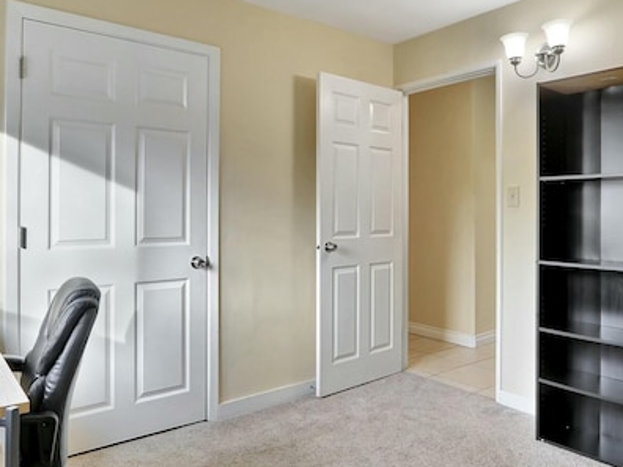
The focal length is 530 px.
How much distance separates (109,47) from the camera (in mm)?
2666

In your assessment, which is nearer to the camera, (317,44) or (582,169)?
(582,169)

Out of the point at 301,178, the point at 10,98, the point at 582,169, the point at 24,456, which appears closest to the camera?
the point at 24,456

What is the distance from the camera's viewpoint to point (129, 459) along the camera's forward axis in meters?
2.56

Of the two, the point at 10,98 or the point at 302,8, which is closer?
the point at 10,98

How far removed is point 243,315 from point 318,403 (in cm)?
74

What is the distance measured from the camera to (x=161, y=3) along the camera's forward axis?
2.85 meters

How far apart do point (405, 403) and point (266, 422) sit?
88cm

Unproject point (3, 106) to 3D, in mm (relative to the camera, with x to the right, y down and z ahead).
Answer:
(-1376, -572, 2401)

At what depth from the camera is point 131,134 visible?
274cm

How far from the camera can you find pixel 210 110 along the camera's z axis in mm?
3011

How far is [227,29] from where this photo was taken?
311 cm

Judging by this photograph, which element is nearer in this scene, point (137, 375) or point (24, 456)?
point (24, 456)

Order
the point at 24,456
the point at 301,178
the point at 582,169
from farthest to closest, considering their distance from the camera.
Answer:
the point at 301,178
the point at 582,169
the point at 24,456

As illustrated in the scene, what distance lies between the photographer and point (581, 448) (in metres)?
2.59

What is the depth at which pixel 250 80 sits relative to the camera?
10.5 ft

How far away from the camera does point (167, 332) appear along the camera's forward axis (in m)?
2.89

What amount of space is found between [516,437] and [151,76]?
2.72 meters

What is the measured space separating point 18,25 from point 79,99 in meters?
0.39

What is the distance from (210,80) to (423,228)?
286cm

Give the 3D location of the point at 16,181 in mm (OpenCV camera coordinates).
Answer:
(-1332, -236, 2425)

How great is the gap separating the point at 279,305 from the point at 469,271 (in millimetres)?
2144

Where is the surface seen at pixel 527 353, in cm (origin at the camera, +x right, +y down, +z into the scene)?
(130, 72, 313)
